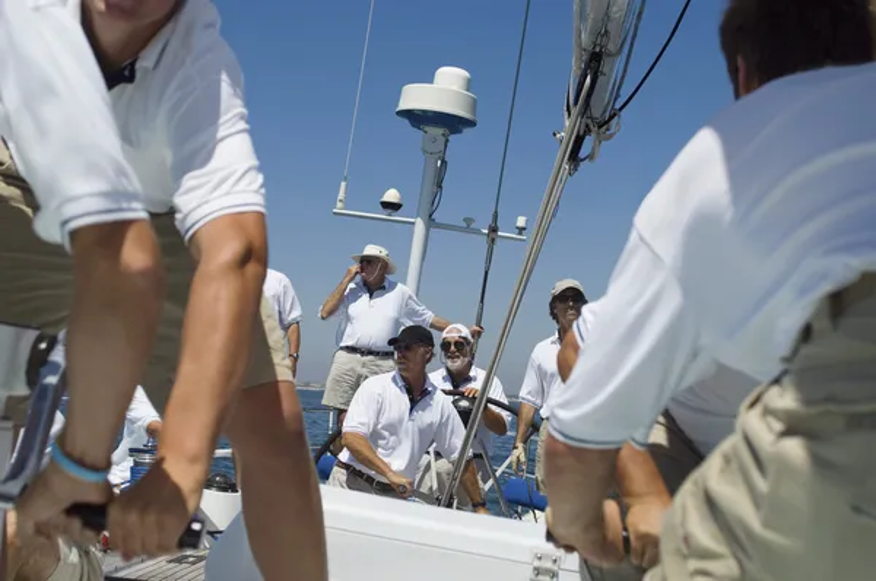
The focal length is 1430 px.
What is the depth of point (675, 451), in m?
2.02
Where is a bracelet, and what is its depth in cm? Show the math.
Pixel: (76, 467)
Endpoints: (51, 453), (105, 481)
Size in the image = sqrt((105 - 51)^2 + (481 - 453)^2) = 61 px
Physical size ≈ 6.5 cm
Depth = focal length * physical size / size in the image = 1430 * 6.5 / 61 = 152.4 cm
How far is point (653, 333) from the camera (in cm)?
150.6
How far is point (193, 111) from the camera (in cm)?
180.7
